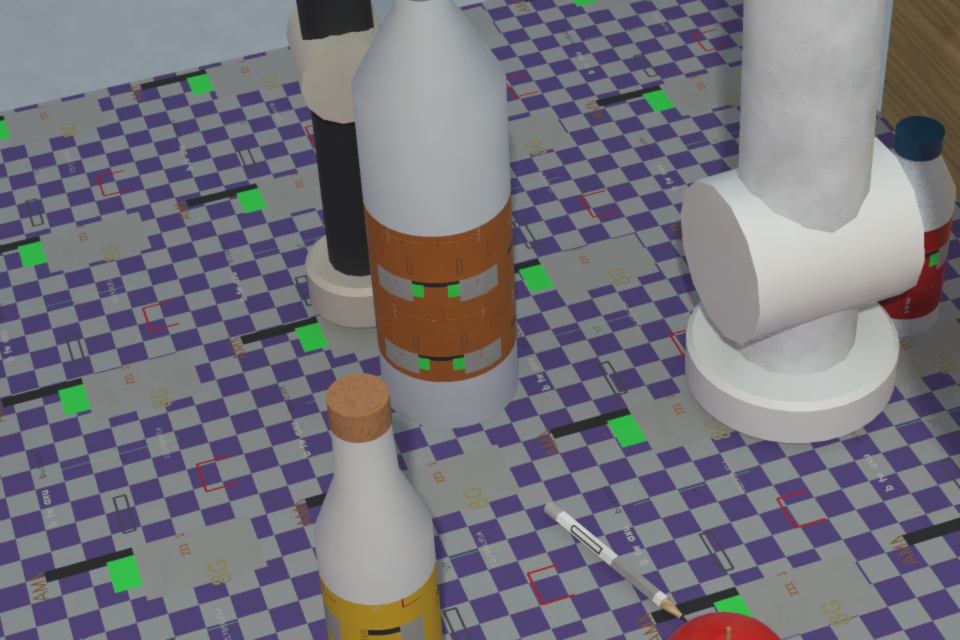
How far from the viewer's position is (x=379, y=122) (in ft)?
3.580

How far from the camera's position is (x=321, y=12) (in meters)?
1.162

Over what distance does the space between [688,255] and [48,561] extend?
429 mm

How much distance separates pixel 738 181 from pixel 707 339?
12.8 centimetres

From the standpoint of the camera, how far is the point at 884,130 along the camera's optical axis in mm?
1451

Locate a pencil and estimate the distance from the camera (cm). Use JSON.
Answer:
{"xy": [611, 559], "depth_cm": 113.8}

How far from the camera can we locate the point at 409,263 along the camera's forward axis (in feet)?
3.776

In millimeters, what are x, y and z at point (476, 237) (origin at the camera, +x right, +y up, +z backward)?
(-2, 48, -1142)

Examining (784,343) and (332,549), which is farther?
(784,343)

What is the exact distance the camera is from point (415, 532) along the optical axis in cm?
96.9

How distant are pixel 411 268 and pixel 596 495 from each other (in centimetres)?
17.9

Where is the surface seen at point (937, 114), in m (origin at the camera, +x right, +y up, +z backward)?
(0.407, 0.183, -1.747)

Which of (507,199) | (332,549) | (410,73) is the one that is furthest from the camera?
(507,199)

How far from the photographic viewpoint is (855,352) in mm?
1221

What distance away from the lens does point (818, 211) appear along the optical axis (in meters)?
1.126

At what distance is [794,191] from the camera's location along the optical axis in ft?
3.671

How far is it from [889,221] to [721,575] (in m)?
0.228

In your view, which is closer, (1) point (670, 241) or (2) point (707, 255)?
(2) point (707, 255)
